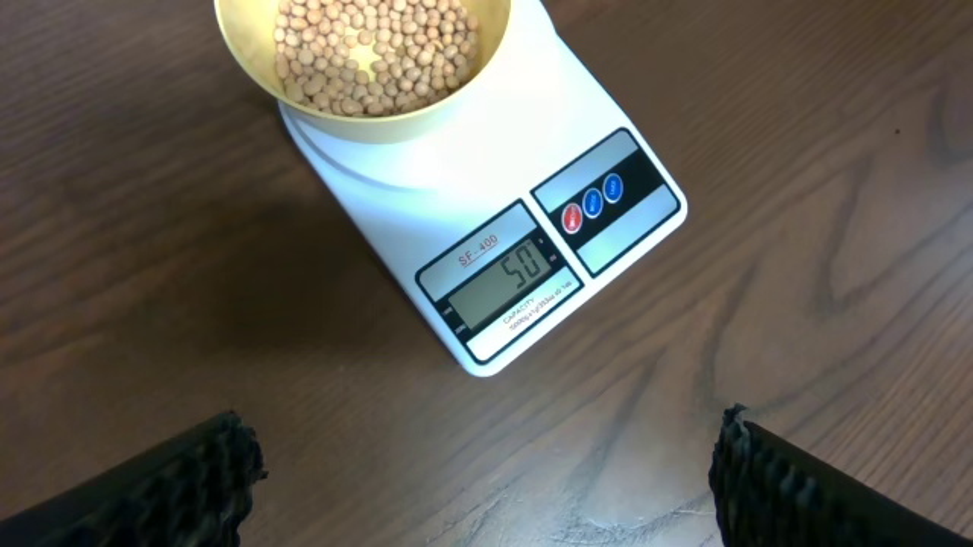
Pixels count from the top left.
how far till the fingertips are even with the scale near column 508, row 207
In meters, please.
0.166 m in the pointing direction.
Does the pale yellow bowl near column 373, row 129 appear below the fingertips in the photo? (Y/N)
N.
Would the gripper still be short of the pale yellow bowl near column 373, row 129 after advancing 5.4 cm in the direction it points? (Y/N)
Y.
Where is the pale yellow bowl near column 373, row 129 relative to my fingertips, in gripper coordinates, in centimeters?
You'd move 4.6 cm left, 3.8 cm up and 12.9 cm forward.
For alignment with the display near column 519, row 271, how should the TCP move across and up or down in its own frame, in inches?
Aligning the claw with the display near column 519, row 271 in the tool frame takes 0.5 in right and 1.3 in down.
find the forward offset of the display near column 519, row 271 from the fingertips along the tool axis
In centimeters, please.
That'd be 15.0 cm.
